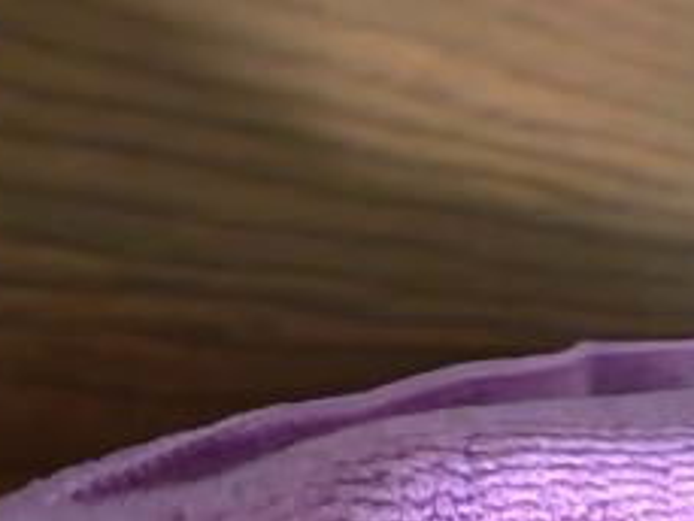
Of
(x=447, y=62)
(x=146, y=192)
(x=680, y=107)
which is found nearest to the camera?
(x=146, y=192)

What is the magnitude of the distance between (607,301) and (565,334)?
0.59 inches

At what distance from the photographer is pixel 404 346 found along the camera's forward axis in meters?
0.172

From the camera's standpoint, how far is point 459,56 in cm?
17.2

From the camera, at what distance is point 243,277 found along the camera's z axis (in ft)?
0.479

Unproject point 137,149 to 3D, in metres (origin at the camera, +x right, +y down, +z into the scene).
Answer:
(-0.028, -0.015, 0.131)

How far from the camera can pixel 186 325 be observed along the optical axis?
0.140 meters

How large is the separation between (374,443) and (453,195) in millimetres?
60

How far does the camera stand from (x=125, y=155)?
130 mm

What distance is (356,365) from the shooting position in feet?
0.541

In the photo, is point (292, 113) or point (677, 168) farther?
point (677, 168)

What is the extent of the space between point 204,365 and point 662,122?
122 mm

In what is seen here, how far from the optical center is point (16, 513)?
0.108 metres

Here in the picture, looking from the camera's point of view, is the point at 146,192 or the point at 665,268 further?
the point at 665,268

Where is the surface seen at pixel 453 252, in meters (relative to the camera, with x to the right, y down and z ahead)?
(0.018, -0.001, 0.178)

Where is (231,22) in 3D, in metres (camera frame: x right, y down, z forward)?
(-0.016, -0.032, 0.139)

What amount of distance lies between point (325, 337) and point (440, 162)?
1.45 inches

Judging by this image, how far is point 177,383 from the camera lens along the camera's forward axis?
14.0cm

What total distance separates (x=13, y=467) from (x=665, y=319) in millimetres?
159

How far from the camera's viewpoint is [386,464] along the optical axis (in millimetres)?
124

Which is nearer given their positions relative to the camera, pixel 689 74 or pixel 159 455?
pixel 159 455

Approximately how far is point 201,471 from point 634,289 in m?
0.121

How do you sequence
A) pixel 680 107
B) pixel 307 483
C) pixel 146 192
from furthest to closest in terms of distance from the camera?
1. pixel 680 107
2. pixel 146 192
3. pixel 307 483
